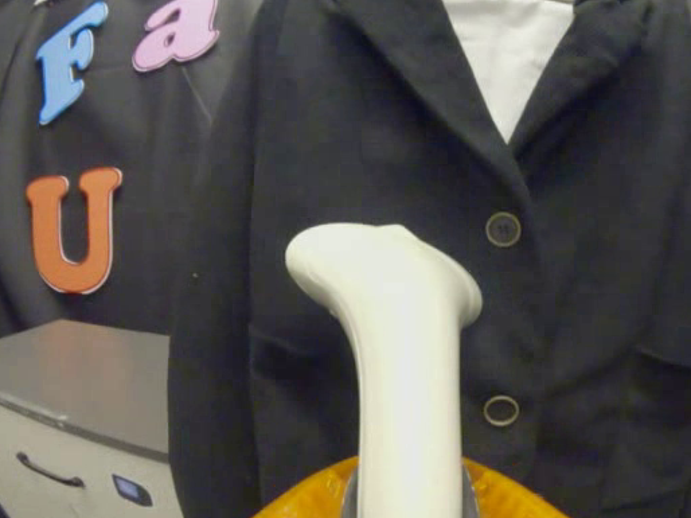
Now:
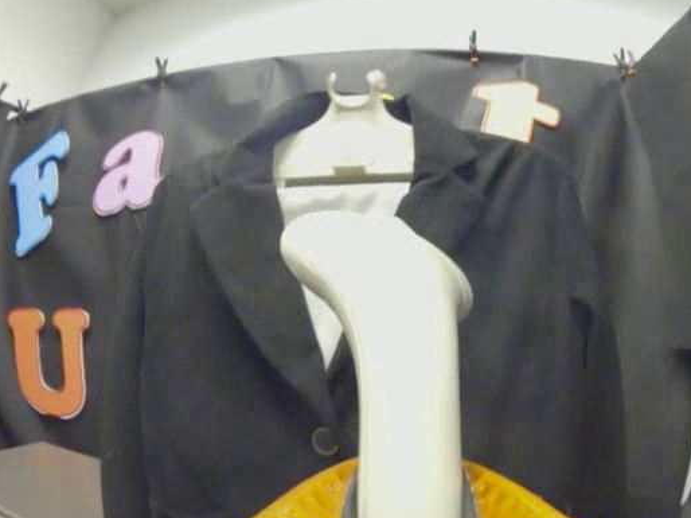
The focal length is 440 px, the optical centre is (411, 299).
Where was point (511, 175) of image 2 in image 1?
[656, 20]
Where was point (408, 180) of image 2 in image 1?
[568, 2]
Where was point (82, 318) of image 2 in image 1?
[114, 176]
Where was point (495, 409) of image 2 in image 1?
[668, 213]
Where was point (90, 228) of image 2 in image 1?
[128, 86]
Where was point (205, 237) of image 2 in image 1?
[363, 18]
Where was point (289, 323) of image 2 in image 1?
[467, 96]
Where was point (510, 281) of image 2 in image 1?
[671, 99]
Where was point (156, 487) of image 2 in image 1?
[265, 298]
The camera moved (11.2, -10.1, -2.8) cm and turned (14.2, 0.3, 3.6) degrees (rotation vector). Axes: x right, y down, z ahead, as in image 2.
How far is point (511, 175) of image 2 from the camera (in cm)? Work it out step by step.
Same point in image 1: (656, 20)
Lens distortion: too large to triangulate
Depth ≈ 35.3 cm
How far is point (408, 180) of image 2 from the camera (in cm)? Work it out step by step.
Same point in image 1: (568, 2)
Lens distortion: too large to triangulate
Depth ≈ 35.1 cm
